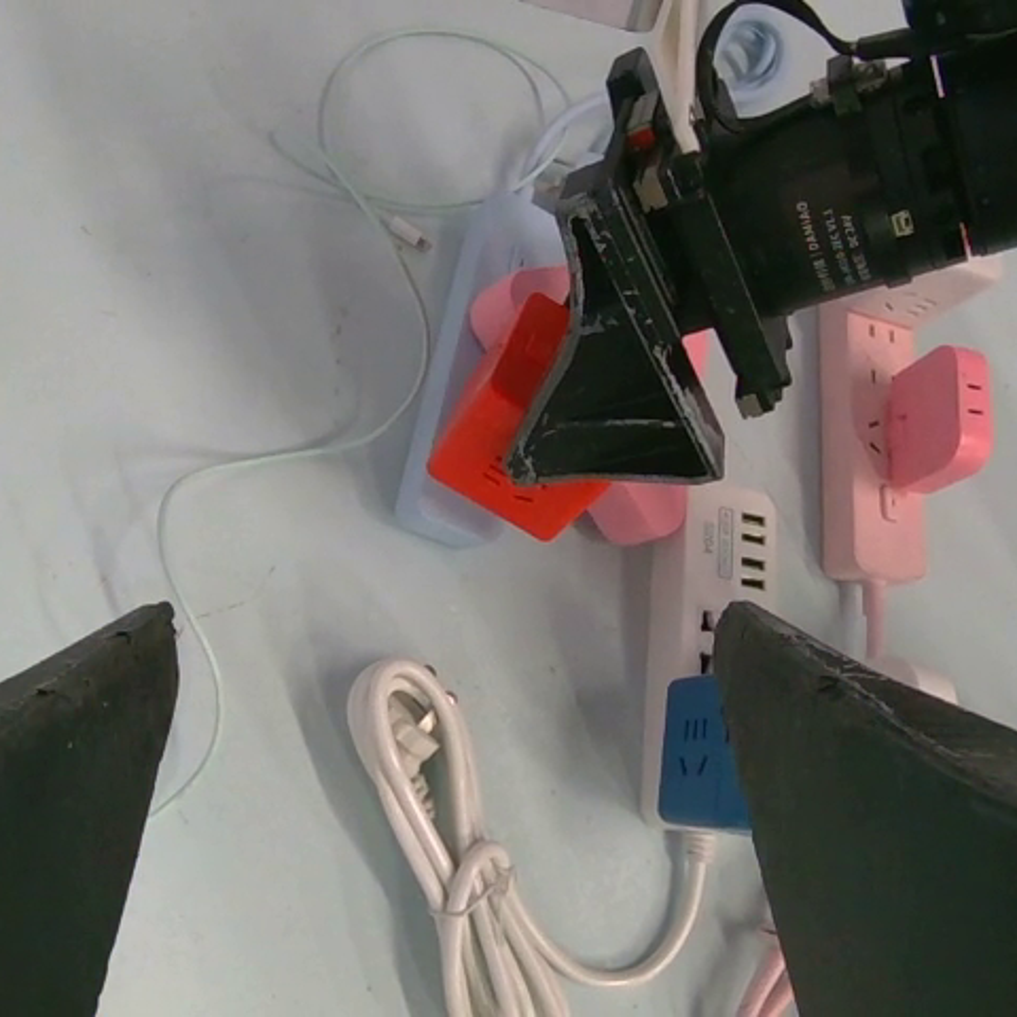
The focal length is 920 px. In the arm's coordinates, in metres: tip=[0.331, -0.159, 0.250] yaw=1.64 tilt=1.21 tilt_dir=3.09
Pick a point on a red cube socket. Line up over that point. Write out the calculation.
Red cube socket: pixel (537, 509)
Where the gripper would land: (281, 740)
Gap right in the image ≈ 0.085 m
Gap up in the image ≈ 0.081 m
Image right, in the arm's axes = (cos(yaw), sin(yaw)) = (cos(1.64), sin(1.64)) = (-0.069, 0.998)
Image up, in the arm's axes = (-sin(yaw), cos(yaw)) = (-0.998, -0.069)
Move = gap right × image right + gap up × image up = 0.085 × (-0.069, 0.998) + 0.081 × (-0.998, -0.069) = (-0.087, 0.079) m
Target = tip + move = (0.331, -0.159) + (-0.087, 0.079) = (0.244, -0.080) m
Distance to move = √((-0.087)² + 0.079²) = 0.118 m
Already lined up (within 0.02 m)? 0.118 ≥ 0.02, so no
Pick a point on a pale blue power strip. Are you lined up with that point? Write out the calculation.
Pale blue power strip: pixel (511, 234)
Where the gripper would land: (281, 740)
Gap right in the image ≈ 0.097 m
Gap up in the image ≈ 0.242 m
Image right, in the arm's axes = (cos(yaw), sin(yaw)) = (cos(1.64), sin(1.64)) = (-0.069, 0.998)
Image up, in the arm's axes = (-sin(yaw), cos(yaw)) = (-0.998, -0.069)
Move = gap right × image right + gap up × image up = 0.097 × (-0.069, 0.998) + 0.242 × (-0.998, -0.069) = (-0.248, 0.080) m
Target = tip + move = (0.331, -0.159) + (-0.248, 0.080) = (0.083, -0.079) m
Distance to move = √((-0.248)² + 0.080²) = 0.261 m
Lined up (within 0.02 m)? 0.261 ≥ 0.02, so no
